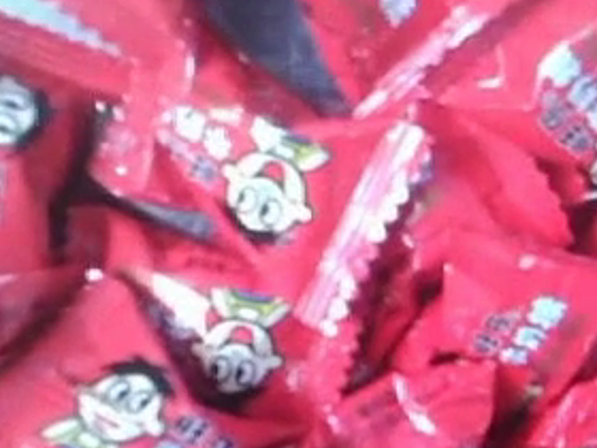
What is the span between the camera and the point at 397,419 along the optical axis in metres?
0.14

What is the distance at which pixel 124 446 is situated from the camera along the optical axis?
13.5cm

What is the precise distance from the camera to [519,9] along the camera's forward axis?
13.1 cm

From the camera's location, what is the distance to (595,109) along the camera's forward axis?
0.14 metres

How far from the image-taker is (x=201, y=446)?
13.7 cm

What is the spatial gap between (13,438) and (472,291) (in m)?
0.06

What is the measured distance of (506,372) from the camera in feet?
0.47

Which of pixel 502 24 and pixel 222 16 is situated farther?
pixel 222 16

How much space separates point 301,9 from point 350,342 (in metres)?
0.05

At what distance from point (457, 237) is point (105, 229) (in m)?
0.05

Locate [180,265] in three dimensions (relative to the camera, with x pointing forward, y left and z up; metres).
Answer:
(0.150, 0.017, -0.006)

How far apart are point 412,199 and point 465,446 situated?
0.04 meters

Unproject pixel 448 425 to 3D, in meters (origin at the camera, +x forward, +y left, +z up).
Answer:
(0.141, -0.020, -0.028)

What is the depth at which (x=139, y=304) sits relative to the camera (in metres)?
0.15

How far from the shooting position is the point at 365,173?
5.44 inches

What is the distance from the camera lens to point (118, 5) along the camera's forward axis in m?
0.14

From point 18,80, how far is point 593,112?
7.7cm

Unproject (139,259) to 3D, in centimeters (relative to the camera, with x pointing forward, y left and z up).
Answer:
(15.1, 2.2, -0.5)

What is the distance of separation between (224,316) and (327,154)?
0.03 m
